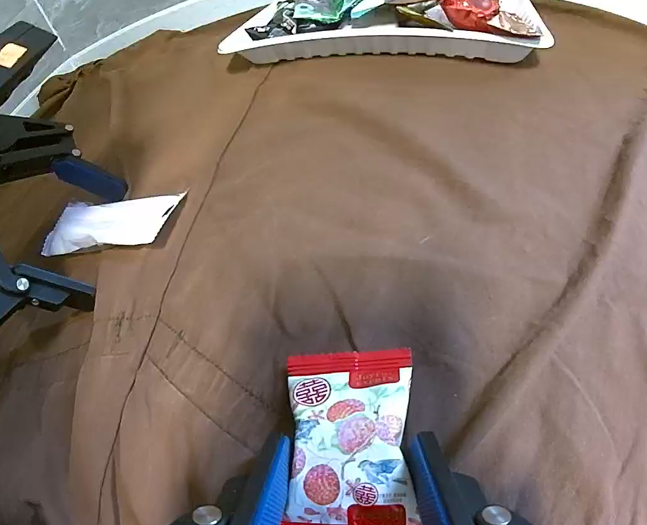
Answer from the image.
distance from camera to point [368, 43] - 10.6 inches
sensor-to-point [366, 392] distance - 4.7 inches
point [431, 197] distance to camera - 7.1 inches
